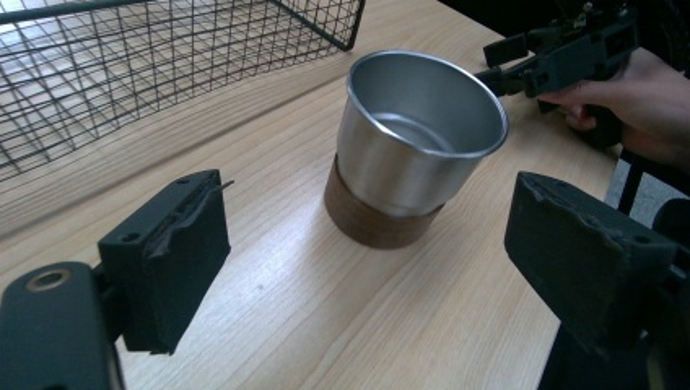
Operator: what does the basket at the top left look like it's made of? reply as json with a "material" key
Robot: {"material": "metal wire"}
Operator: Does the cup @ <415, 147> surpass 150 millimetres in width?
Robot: no
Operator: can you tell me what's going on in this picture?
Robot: a shiny metal cup with a brown band around its base sits on a light wood-look table between two dark gripper jaws, with a black wire basket behind it and a hand holding a dark device off to the right.
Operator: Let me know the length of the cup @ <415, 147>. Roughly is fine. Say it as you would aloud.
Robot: one hundred nine millimetres
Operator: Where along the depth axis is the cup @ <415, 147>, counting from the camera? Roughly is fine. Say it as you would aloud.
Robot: one hundred forty-four millimetres
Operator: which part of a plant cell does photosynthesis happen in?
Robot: the chloroplasts
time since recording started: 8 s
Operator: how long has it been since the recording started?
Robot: it's been 8 seconds since the recording started.
